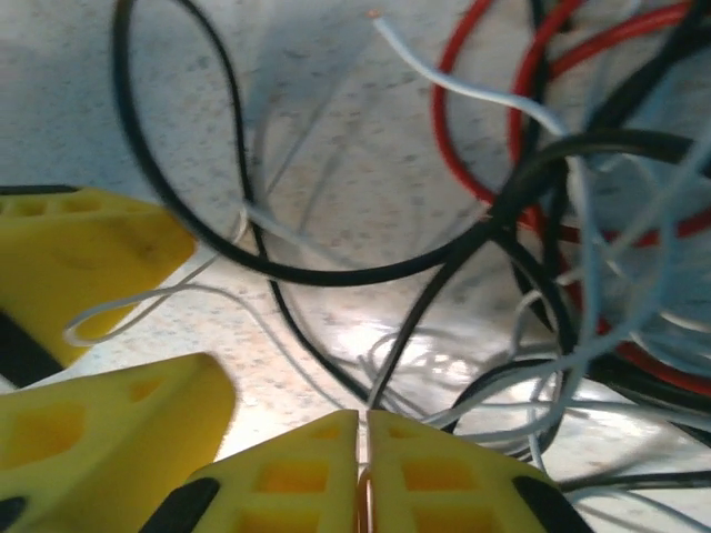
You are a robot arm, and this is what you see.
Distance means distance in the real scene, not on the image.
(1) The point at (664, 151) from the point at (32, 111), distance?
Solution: 26.0 centimetres
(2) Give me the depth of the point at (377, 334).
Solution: 13.5 centimetres
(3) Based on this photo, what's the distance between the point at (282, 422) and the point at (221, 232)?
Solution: 7.6 centimetres
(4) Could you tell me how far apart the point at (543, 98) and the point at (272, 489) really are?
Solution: 9.5 centimetres
